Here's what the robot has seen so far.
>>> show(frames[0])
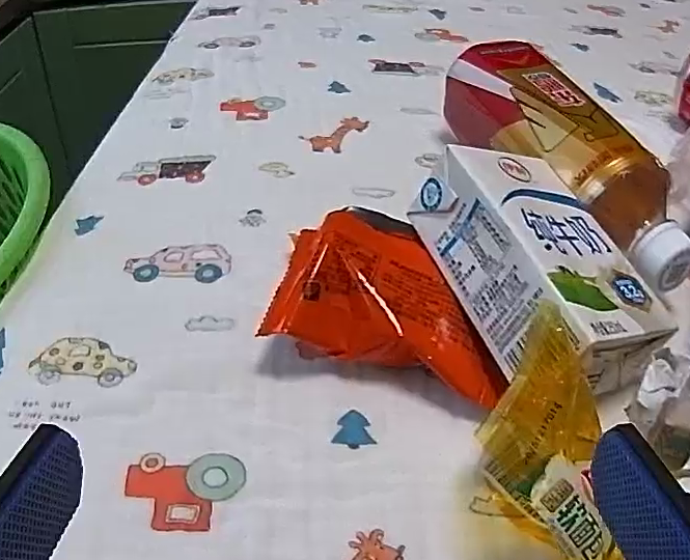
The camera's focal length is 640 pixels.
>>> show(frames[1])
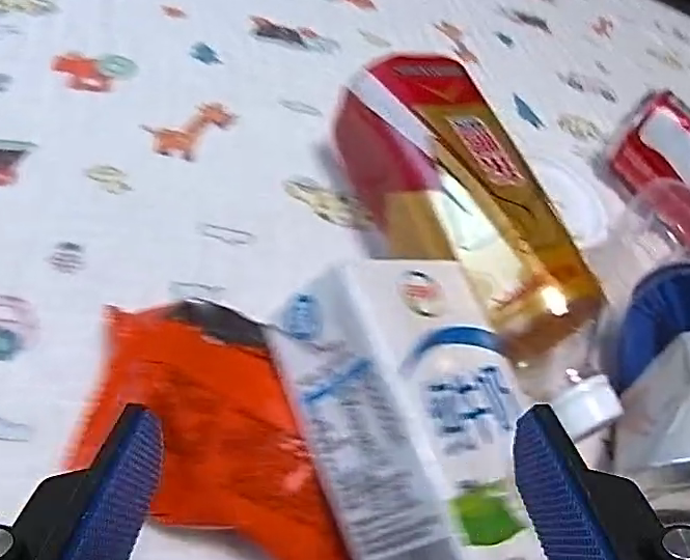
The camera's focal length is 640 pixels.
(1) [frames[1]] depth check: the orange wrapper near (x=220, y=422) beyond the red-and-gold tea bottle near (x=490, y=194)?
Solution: No
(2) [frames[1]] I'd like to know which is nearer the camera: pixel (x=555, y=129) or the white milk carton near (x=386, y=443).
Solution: The white milk carton near (x=386, y=443)
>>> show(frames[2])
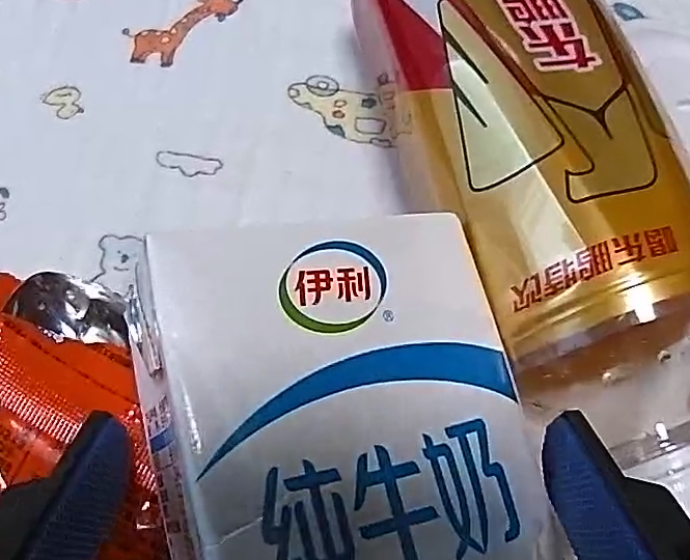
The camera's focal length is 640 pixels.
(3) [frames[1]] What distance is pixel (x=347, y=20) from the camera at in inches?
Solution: 16.1in
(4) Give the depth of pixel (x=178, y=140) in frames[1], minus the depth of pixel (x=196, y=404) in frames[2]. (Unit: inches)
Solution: 8.1in
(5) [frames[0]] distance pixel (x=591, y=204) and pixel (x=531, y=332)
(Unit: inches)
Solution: 3.8in
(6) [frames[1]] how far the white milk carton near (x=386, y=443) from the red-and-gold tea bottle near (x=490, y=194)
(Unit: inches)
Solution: 4.3in
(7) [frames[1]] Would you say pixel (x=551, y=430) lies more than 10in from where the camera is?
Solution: No
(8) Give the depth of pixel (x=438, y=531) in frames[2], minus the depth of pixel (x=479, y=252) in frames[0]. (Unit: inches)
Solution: -5.7in
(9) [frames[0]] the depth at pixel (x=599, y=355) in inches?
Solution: 8.3in
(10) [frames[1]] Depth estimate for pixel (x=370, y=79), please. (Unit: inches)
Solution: 10.6in
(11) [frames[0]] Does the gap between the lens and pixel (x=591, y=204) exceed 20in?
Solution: No
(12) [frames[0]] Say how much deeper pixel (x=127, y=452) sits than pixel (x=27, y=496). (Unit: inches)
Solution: 5.7in
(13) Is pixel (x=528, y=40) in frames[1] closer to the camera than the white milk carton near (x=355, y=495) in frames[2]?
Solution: No
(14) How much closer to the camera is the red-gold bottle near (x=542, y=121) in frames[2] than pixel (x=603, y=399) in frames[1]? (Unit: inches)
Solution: 3.7in
